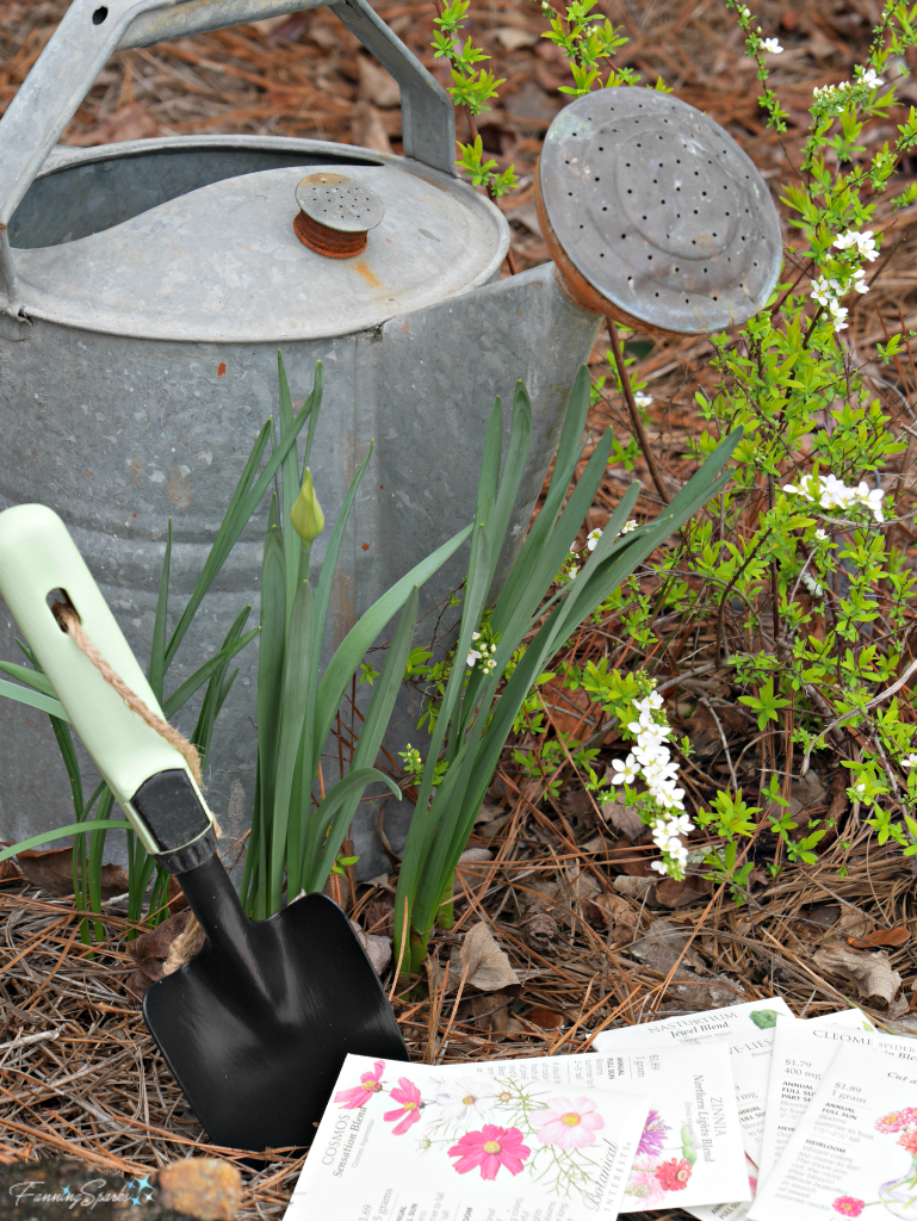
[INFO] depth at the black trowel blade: 61.6 cm
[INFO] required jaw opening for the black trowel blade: 8.3 cm
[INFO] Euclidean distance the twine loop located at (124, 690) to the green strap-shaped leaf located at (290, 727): 7.8 cm
